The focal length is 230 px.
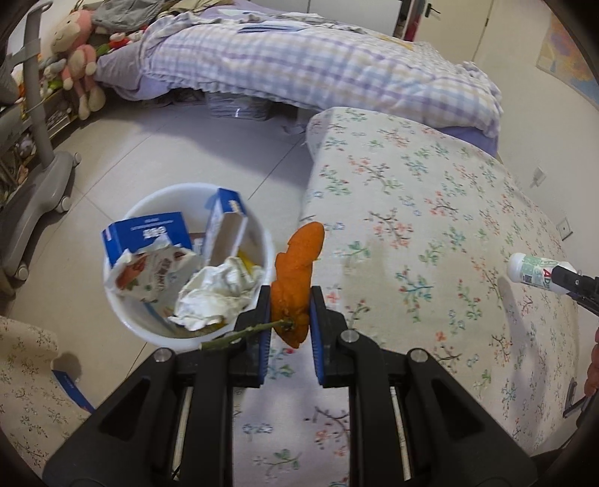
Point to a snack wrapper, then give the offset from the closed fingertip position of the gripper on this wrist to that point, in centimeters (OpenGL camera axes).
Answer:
[150, 275], offset (-14.0, -0.5, -6.7)

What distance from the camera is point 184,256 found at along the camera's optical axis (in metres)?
0.228

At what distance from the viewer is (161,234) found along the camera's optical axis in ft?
0.730

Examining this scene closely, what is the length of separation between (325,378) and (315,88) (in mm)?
557

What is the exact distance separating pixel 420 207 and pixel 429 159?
0.128 meters

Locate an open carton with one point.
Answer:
[225,229]

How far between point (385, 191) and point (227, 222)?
188mm

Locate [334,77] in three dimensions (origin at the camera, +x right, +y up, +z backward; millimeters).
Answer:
(100, 360, -428)

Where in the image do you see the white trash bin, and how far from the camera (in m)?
[129,318], 0.162 m

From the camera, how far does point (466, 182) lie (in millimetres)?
302

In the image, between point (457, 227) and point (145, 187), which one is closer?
point (457, 227)

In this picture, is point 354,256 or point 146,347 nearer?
point 354,256

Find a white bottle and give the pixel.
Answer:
(532,272)

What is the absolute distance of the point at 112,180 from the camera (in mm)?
632

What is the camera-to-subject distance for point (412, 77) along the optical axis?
0.362 metres

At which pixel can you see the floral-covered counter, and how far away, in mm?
[431, 232], 235 mm

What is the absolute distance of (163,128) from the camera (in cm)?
81.0

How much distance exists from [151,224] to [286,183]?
0.518 metres

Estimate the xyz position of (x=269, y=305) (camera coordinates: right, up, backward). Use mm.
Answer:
(-9, -32, -101)

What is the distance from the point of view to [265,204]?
25.24 inches

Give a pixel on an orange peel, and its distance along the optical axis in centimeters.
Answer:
[297, 272], 10.9 centimeters

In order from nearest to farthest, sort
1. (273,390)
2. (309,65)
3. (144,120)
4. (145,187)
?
(273,390)
(309,65)
(145,187)
(144,120)

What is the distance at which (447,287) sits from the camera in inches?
7.81
